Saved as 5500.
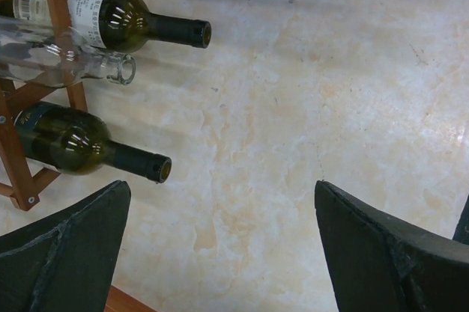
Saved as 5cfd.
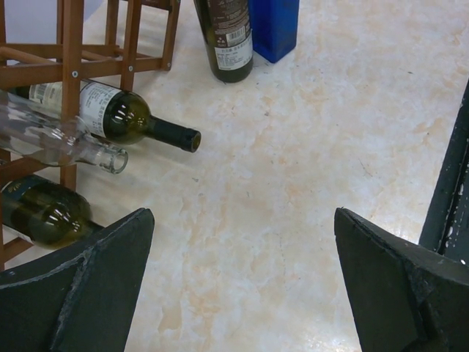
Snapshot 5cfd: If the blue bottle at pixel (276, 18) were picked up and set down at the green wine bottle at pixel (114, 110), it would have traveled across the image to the left.
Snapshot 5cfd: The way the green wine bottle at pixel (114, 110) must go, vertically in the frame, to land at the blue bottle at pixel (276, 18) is up.
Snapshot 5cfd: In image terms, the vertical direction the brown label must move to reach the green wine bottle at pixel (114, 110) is down.
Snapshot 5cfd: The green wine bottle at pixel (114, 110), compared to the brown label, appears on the left side in the image.
